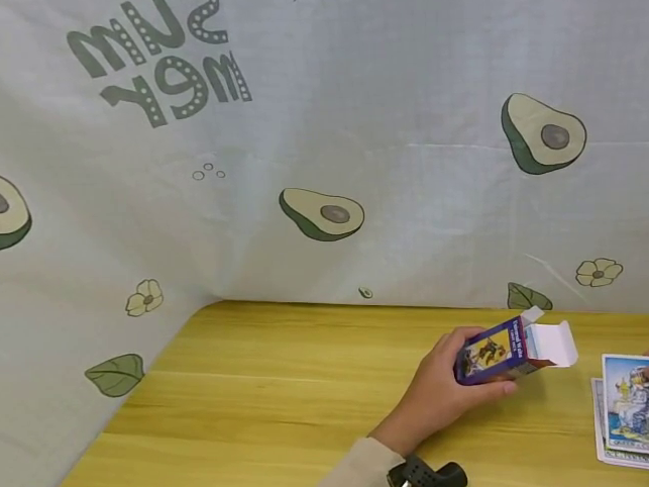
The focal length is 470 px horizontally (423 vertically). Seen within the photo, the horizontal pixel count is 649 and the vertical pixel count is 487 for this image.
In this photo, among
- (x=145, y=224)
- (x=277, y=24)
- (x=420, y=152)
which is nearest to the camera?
(x=277, y=24)

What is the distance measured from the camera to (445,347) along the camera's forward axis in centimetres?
51.0

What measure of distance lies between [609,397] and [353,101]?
431 millimetres

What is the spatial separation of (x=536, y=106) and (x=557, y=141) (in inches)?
1.91

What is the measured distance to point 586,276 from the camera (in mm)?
549

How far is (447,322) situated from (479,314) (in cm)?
4.7

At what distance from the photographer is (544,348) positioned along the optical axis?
46.1cm

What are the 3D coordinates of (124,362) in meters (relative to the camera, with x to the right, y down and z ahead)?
(-0.230, 0.155, 0.642)

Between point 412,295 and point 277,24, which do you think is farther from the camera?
point 412,295

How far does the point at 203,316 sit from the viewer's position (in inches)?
28.96

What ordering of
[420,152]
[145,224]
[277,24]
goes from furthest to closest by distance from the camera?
1. [145,224]
2. [420,152]
3. [277,24]

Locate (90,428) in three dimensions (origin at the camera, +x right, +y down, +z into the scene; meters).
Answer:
(-0.248, 0.223, 0.606)

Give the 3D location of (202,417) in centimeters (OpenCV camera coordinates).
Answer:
(-13.0, 21.5, 58.9)

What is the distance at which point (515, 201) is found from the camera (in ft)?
1.654

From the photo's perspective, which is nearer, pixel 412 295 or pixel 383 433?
pixel 383 433

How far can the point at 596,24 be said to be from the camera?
1.215ft

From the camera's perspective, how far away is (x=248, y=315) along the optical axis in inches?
28.25

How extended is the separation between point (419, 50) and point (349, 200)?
0.683 ft

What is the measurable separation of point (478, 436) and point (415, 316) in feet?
0.684

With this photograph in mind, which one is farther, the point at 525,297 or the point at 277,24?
the point at 525,297

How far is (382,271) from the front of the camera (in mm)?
634

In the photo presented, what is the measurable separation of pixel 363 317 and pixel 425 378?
0.188 m

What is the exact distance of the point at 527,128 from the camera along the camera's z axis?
17.43 inches
